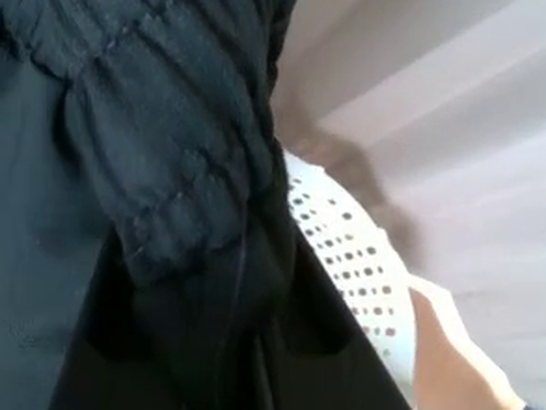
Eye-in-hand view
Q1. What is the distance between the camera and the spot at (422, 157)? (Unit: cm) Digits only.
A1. 115.2

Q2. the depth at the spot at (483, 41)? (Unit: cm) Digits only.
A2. 86.4

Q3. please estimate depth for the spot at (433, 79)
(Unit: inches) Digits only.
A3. 38.5

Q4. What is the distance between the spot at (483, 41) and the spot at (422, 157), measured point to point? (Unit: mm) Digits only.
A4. 317

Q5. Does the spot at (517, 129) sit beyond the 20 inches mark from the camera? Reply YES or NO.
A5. YES

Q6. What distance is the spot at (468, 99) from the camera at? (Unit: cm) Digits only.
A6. 97.1

